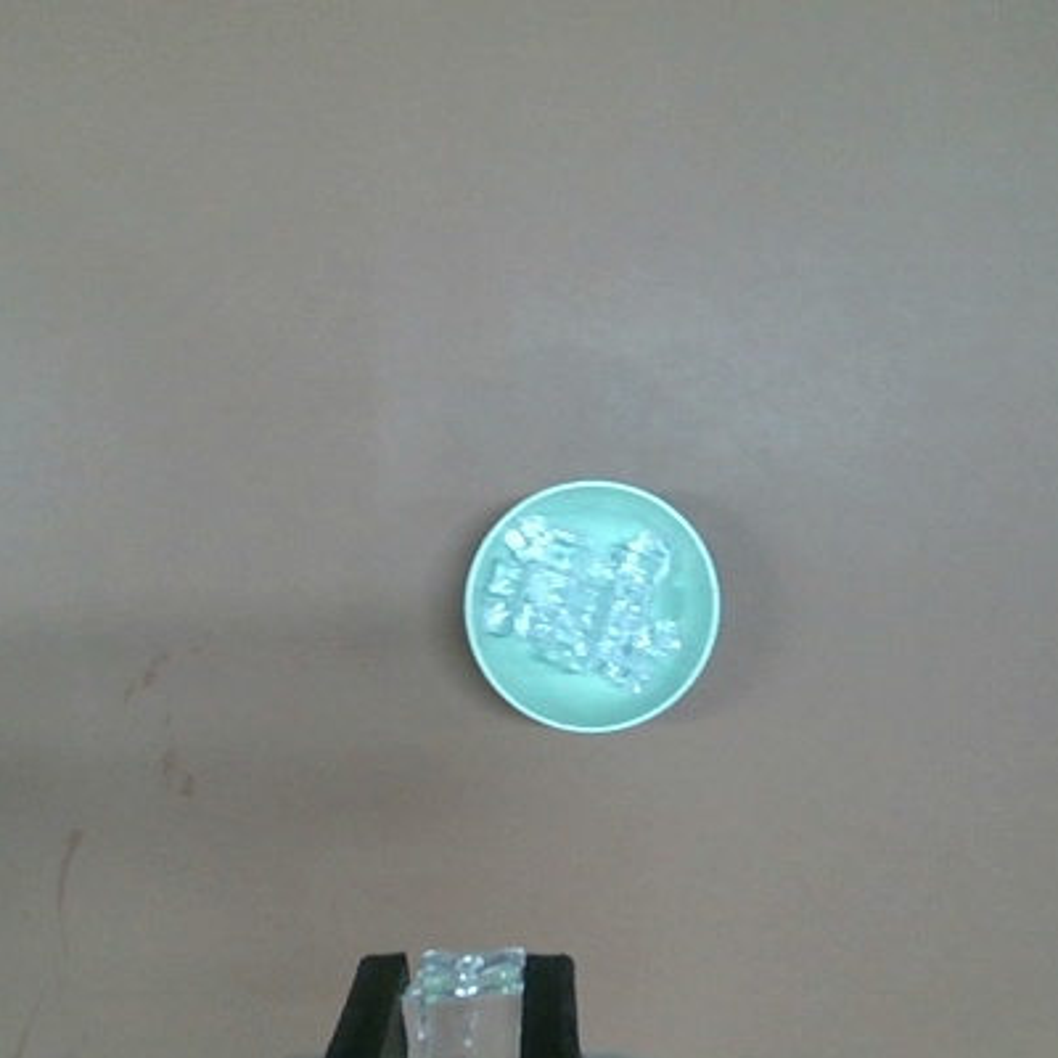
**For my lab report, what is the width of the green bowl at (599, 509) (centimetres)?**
around 13.7 cm

